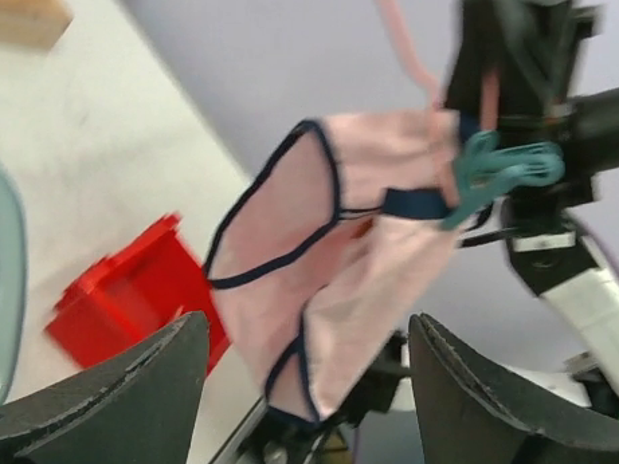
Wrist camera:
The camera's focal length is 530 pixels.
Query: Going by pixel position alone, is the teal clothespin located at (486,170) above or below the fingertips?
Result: In the frame, the teal clothespin located at (486,170) is above the fingertips.
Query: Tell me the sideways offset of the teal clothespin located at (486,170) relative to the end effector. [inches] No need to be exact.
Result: Maybe 3 in to the right.
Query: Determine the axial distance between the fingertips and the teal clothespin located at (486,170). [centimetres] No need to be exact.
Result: Around 14 cm to go.
